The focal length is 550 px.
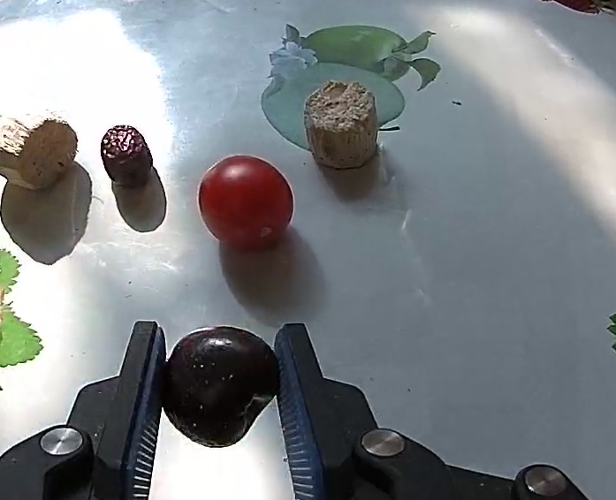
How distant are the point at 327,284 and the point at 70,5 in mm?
251

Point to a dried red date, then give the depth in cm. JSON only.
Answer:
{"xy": [125, 154], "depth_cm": 19.0}

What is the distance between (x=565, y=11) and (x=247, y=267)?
0.232 metres

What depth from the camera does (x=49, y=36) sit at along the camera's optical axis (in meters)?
0.270

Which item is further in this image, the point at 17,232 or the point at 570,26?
the point at 570,26

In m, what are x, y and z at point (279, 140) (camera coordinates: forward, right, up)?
(0.211, -0.011, 0.043)

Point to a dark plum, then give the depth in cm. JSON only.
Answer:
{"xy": [220, 383], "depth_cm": 10.7}

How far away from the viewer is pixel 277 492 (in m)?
0.138

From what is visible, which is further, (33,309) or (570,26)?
(570,26)

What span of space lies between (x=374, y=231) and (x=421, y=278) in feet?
0.078

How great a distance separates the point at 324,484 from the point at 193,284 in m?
0.109

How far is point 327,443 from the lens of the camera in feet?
0.280

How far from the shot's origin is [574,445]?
0.139 meters

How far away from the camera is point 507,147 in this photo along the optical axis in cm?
20.4

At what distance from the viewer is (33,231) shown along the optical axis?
19.0 cm

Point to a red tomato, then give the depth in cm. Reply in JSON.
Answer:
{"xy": [247, 200], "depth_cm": 16.7}

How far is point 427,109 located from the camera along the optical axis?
218mm

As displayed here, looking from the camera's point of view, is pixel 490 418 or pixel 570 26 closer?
pixel 490 418

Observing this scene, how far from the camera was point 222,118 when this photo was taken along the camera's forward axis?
0.721 feet

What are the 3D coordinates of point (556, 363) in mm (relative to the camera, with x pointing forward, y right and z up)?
(154, 78, -36)
